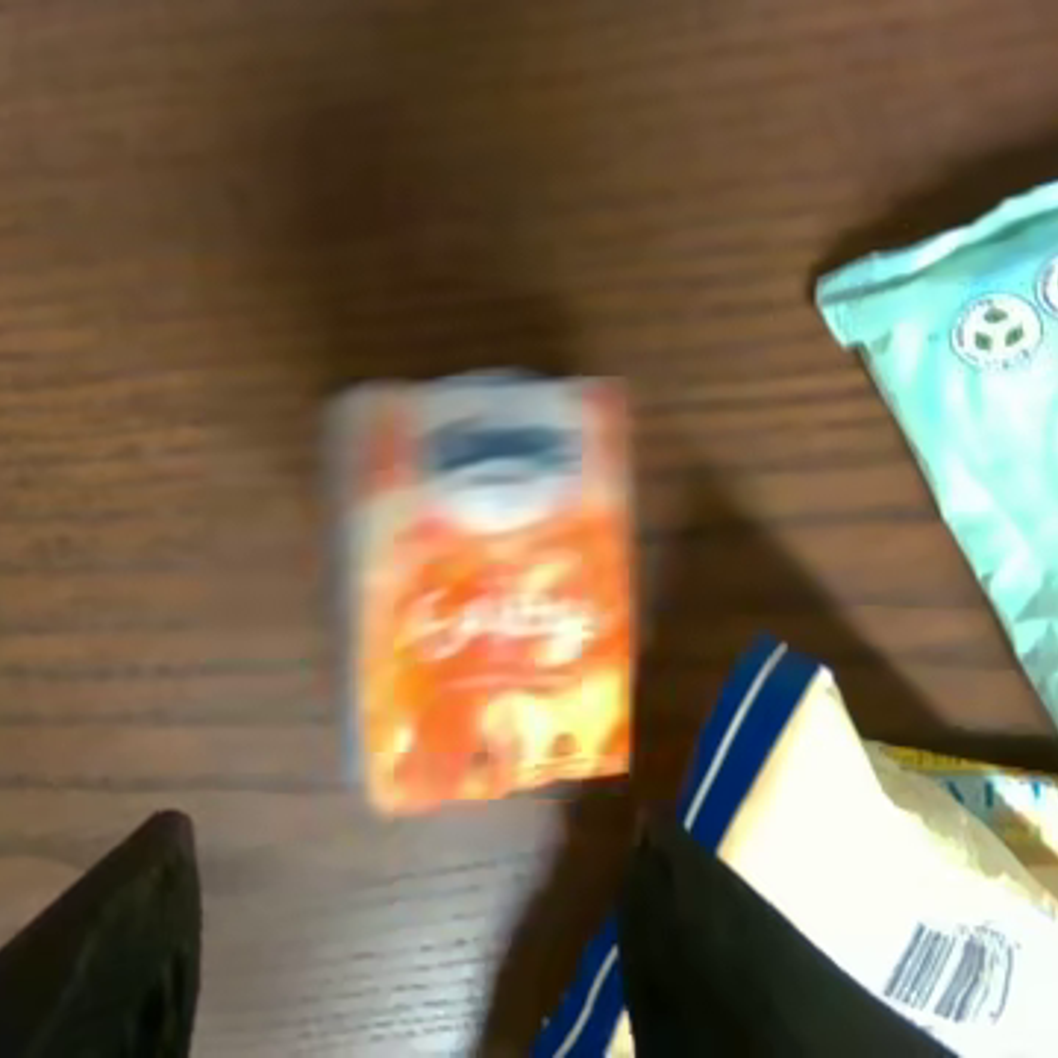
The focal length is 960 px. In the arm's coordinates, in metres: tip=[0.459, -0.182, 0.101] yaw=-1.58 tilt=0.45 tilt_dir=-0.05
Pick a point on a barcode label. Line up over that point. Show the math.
Barcode label: at (953, 971)
Where the gripper would land: (387, 717)
Offset right in the picture ≈ 0.089 m
Offset up in the picture ≈ -0.036 m
Picture right, in the arm's axes = (cos(yaw), sin(yaw)) = (cos(-1.58), sin(-1.58)) = (-0.009, -1.000)
Picture up, in the arm's axes = (-sin(yaw), cos(yaw)) = (1.000, -0.009)
Move = offset right * picture right + offset up * picture up = 0.089 * (-0.009, -1.000) + (-0.036) * (1.000, -0.009) = (-0.037, -0.089) m
Goal = tip + move = (0.459, -0.182) + (-0.037, -0.089) = (0.422, -0.271) m
Distance to move = sqrt((-0.037)^2 + (-0.089)^2) = 0.096 m
Lined up to begin with (within 0.02 m)? 0.096 >= 0.02, so no
